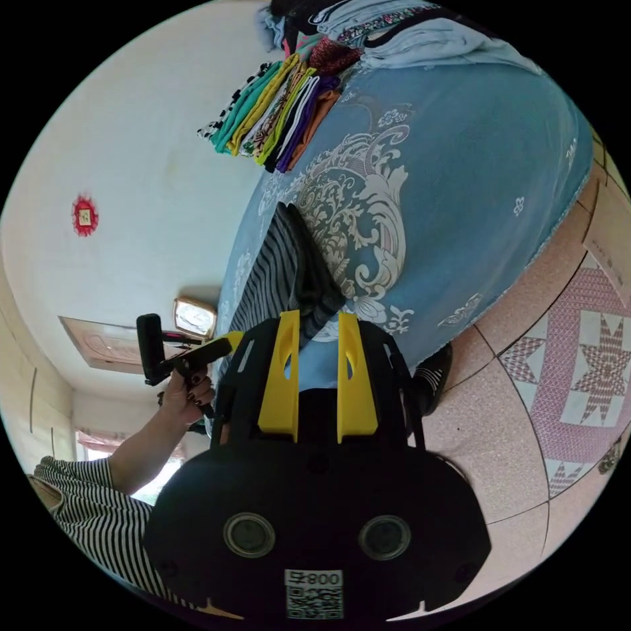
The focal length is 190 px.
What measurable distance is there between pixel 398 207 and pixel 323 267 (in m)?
0.137

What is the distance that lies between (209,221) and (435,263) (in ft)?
4.125

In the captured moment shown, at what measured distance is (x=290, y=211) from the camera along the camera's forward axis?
15.85 inches

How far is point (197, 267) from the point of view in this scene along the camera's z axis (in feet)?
3.870

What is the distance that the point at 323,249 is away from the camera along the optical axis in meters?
0.298

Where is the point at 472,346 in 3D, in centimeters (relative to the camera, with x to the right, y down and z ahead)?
(60.8, 11.9, 56.8)

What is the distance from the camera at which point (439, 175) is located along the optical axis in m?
0.137

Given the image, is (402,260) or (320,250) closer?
(402,260)

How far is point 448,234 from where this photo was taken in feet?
0.506

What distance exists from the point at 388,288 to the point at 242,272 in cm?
80.0

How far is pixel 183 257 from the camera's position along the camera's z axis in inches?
42.25

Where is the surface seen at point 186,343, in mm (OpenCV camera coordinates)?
(-1326, 281, 1662)

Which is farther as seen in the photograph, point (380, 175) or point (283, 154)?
point (283, 154)

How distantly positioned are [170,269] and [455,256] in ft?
4.962

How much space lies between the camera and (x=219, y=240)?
3.654ft

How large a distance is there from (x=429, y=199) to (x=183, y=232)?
131.2 cm

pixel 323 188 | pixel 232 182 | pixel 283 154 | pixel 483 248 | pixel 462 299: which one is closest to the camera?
pixel 483 248

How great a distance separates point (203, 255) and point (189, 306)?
456mm

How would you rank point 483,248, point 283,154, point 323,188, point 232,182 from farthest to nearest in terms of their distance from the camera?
1. point 232,182
2. point 283,154
3. point 323,188
4. point 483,248

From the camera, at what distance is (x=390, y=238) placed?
19.1 centimetres

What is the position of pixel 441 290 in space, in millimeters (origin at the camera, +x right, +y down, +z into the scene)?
(155, -32, 201)

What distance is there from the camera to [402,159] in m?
0.172
